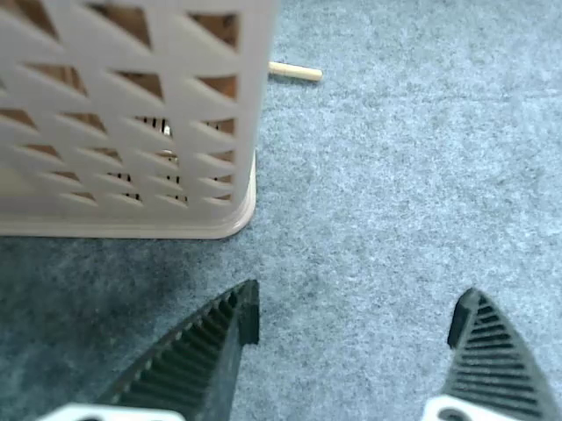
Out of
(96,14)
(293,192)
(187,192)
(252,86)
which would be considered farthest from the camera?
(293,192)

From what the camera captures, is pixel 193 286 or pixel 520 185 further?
pixel 520 185

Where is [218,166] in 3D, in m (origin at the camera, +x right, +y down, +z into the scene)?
(-0.021, -0.013, 0.118)

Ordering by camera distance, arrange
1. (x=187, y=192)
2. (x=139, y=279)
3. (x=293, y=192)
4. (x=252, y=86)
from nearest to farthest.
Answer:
(x=252, y=86) < (x=187, y=192) < (x=139, y=279) < (x=293, y=192)

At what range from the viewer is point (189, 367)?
8.2cm

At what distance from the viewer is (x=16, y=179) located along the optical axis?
12.2 centimetres

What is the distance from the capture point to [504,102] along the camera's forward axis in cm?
22.9

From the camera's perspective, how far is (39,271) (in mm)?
154

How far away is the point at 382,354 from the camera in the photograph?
0.539 ft

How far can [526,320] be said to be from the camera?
7.12 inches

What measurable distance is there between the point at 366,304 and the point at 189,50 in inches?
5.13

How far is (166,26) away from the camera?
69 millimetres

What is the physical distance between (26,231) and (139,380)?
4.36 inches

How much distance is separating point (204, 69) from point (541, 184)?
20.0cm

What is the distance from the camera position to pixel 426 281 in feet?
0.589

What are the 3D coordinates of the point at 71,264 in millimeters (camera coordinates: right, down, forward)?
(-86, 21, 157)

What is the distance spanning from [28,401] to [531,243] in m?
0.224

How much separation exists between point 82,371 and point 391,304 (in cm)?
12.4

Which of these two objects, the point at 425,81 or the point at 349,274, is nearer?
the point at 349,274

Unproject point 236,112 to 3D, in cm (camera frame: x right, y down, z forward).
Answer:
(-1.3, -2.4, 9.5)

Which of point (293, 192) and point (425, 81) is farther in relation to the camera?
point (425, 81)

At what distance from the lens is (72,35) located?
0.069 meters

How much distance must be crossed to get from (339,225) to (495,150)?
0.102 metres
